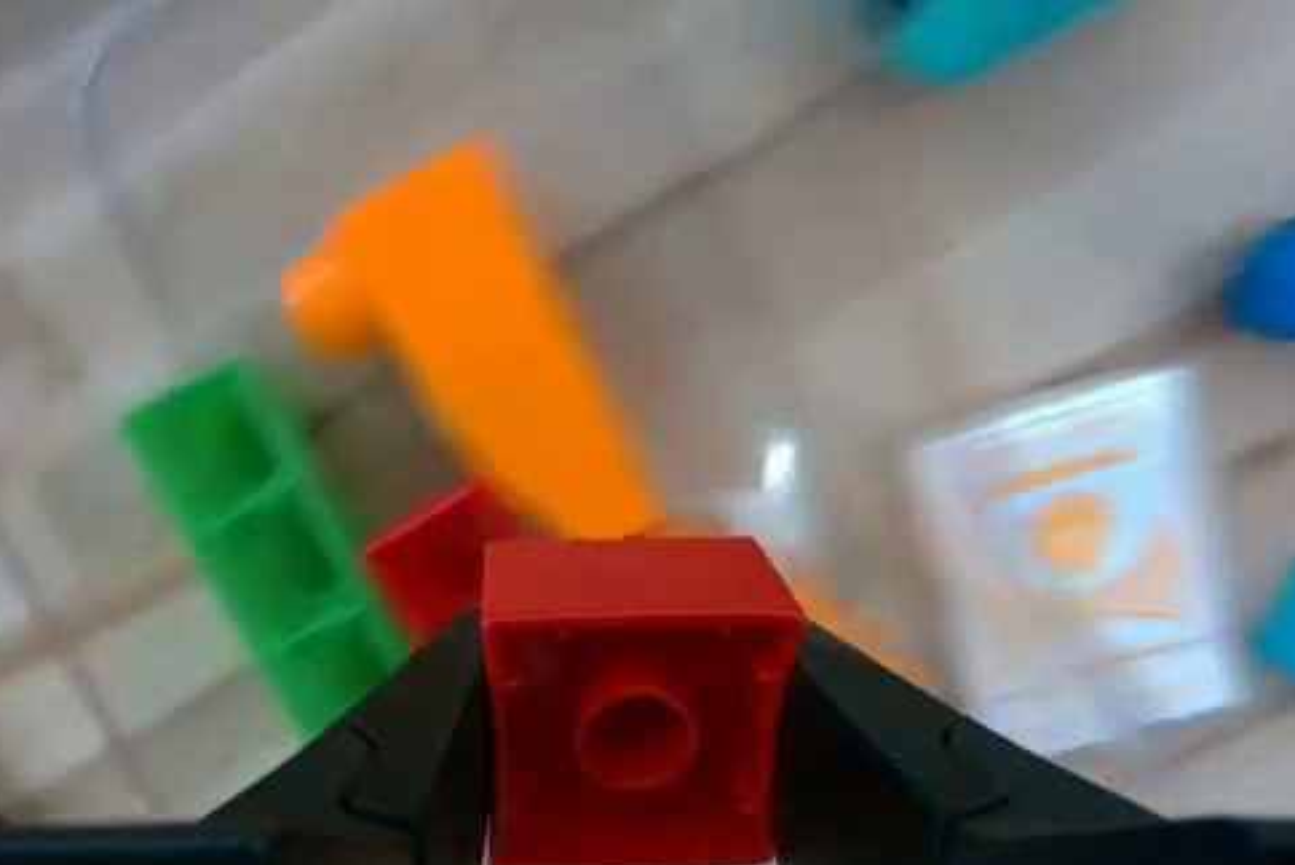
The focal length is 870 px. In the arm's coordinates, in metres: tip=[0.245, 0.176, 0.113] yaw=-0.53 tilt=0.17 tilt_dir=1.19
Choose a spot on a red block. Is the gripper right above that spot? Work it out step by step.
Red block: at (638, 702)
Spot straight below the gripper: (625, 641)
Offset right in the image ≈ 0.000 m
Offset up in the image ≈ 0.002 m
Image right, in the arm's axes = (cos(yaw), sin(yaw)) = (cos(-0.53), sin(-0.53)) = (0.863, -0.506)
Image up, in the arm's axes = (-sin(yaw), cos(yaw)) = (0.506, 0.863)
Move = offset right * image right + offset up * image up = 0.000 * (0.863, -0.506) + 0.002 * (0.506, 0.863) = (0.001, 0.002) m
New position = tip + move = (0.245, 0.176) + (0.001, 0.002) = (0.246, 0.178) m
Distance to move = sqrt(0.001^2 + 0.002^2) = 0.002 m
Lined up (within 0.02 m)? 0.002 < 0.02, so yes
